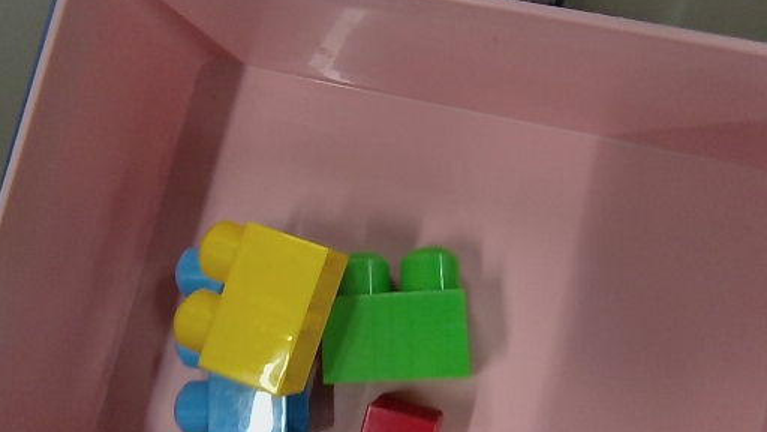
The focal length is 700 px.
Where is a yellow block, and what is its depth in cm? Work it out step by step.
Location: (255, 333)
Opposite edges: (231, 378), (280, 231)
Apparent size = √((280 − 231)² + (378 − 231)²) = 155 px
Actual size ≈ 6.2 cm
Distance = focal length × actual size ÷ apparent size = 700 × 6.2 ÷ 155 = 28.0 cm
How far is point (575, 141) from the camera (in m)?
0.327
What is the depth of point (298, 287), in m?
0.276
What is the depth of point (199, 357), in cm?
30.7
